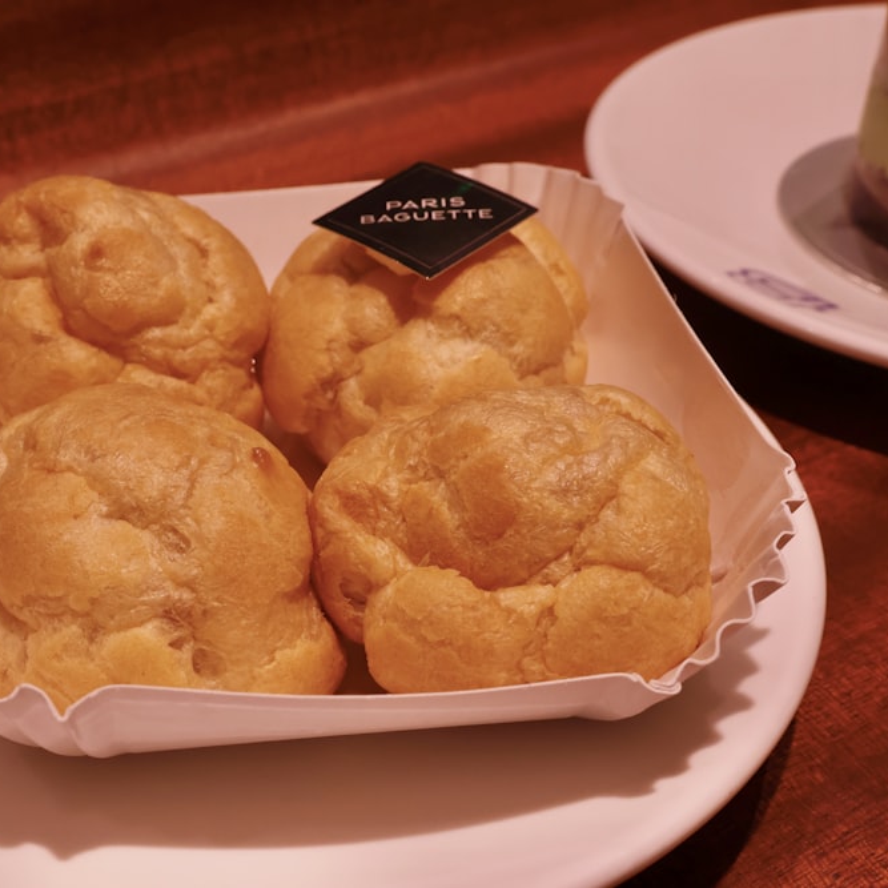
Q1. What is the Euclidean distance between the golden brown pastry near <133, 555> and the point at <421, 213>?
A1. about 3.5 in

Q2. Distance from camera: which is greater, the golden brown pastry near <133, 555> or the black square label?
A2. the black square label

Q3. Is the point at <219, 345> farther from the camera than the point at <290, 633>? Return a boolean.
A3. true

